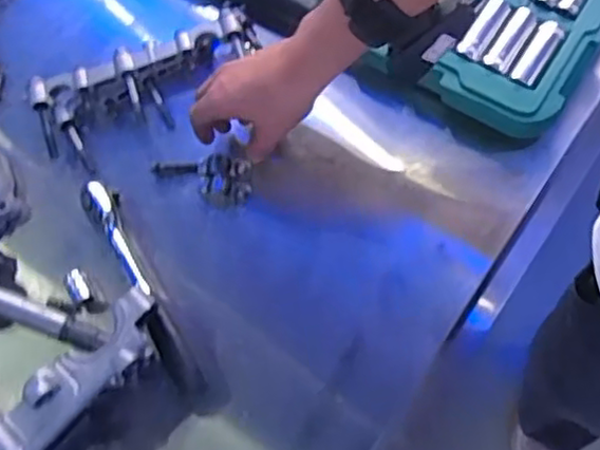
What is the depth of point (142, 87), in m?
0.621
